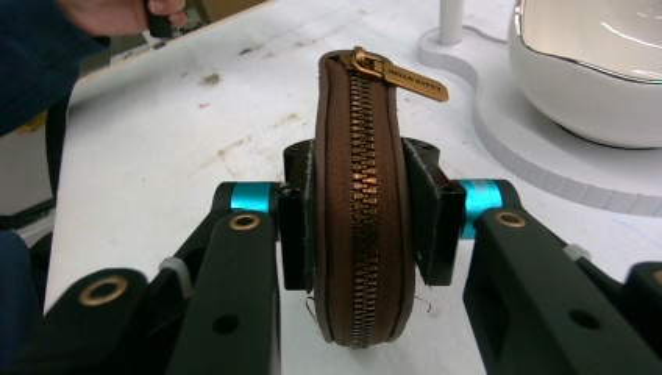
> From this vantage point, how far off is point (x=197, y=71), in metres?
About 0.415 metres.
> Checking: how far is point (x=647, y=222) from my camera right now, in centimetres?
About 16.9 centimetres.
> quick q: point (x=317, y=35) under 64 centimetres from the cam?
Yes.
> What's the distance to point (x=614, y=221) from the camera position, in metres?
About 0.173 metres.
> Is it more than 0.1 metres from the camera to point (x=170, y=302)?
No.
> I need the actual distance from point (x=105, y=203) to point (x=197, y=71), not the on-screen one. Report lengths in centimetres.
About 21.3 centimetres.
